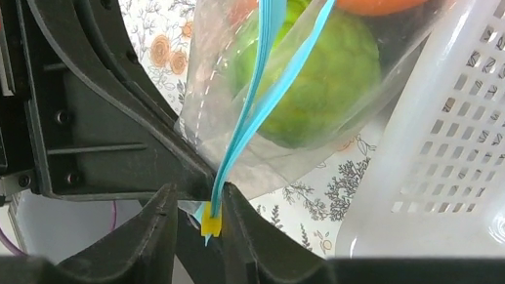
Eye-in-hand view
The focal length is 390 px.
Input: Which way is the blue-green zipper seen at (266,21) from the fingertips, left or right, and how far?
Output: right 2.0 centimetres
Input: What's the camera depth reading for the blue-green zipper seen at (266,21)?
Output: ~11.4 centimetres
